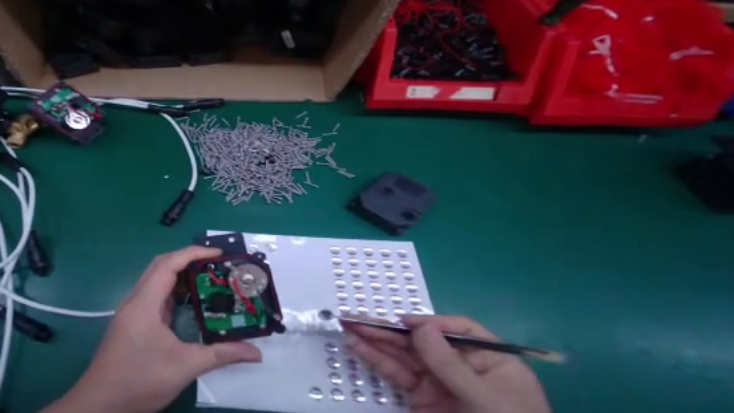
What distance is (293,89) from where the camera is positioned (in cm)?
48.9

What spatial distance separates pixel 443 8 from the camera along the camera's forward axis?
1.667 feet

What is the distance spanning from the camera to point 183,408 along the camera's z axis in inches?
12.25

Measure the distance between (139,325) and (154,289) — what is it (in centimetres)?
2.8

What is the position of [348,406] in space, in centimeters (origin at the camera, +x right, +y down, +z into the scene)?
(-2.0, 18.5, 35.7)

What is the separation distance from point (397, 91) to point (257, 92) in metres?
0.151

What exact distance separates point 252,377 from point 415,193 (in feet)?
0.805

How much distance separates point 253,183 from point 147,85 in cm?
21.3

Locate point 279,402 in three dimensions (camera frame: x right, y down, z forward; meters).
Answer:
(-0.065, 0.185, 0.339)

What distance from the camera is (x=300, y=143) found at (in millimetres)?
454

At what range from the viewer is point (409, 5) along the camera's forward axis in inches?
19.34

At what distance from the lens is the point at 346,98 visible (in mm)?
507

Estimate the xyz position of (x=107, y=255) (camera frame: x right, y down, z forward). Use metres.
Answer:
(-0.219, 0.067, 0.337)

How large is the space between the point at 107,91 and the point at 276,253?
31.1cm

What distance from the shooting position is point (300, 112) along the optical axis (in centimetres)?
47.7

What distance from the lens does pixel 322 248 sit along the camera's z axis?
406 mm

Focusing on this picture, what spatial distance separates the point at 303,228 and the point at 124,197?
0.176 meters

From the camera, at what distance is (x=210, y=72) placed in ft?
1.532
